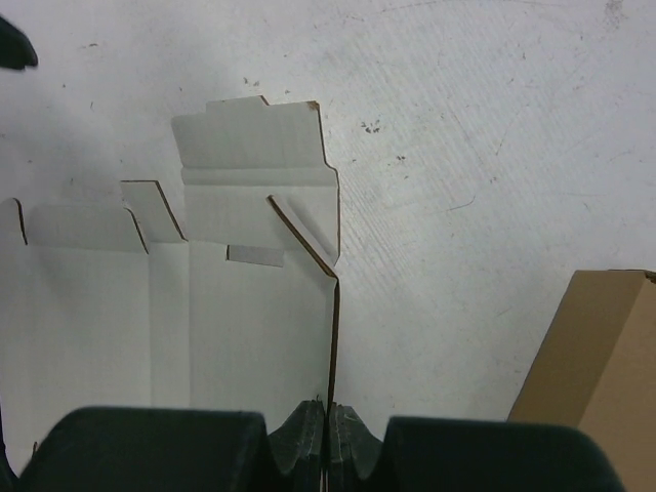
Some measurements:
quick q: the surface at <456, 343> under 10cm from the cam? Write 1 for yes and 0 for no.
0
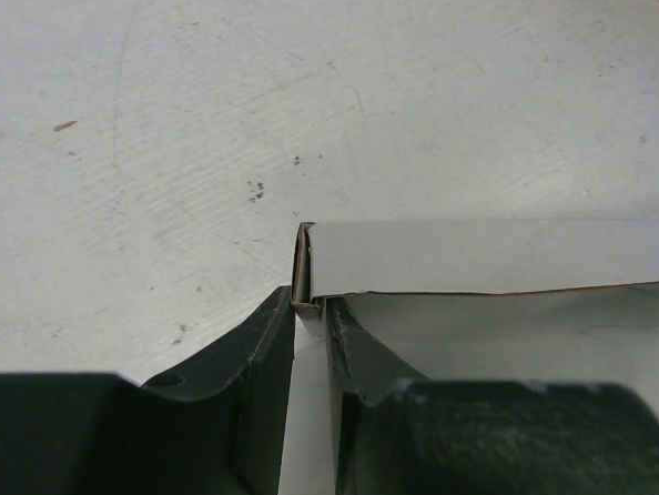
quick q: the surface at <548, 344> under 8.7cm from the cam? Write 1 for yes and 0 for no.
0
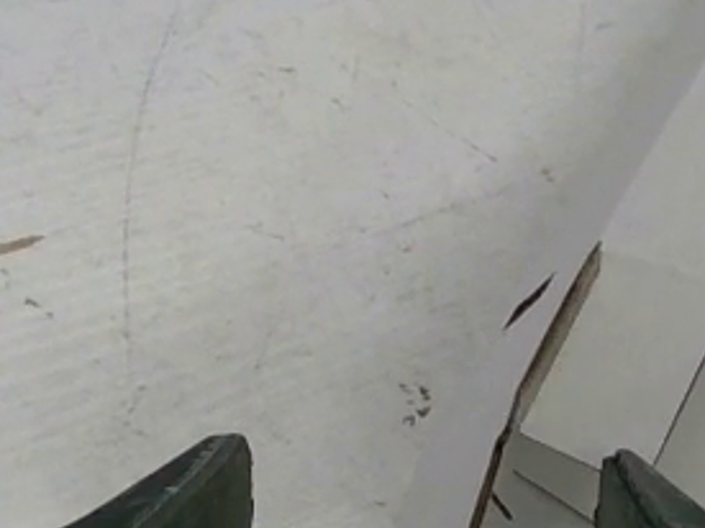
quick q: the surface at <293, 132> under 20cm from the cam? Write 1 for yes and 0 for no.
0
